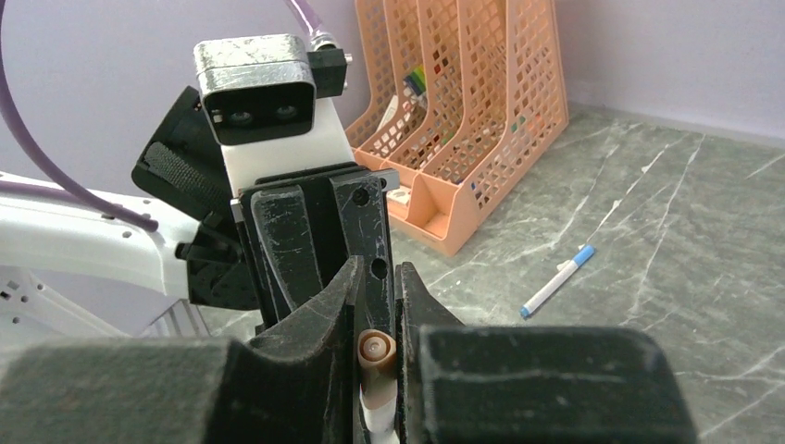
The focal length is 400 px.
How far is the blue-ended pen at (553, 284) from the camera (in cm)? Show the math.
Actual size ≈ 12.5 cm
Endpoints: (521, 316), (591, 247)
Size in pixels = √((591 - 521)² + (316 - 247)²) = 98 px
Distance = focal length · actual size / size in pixels = 400 · 12.5 / 98 = 51.0 cm
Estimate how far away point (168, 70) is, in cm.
61.5
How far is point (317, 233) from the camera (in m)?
0.17
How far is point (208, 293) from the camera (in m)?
0.29
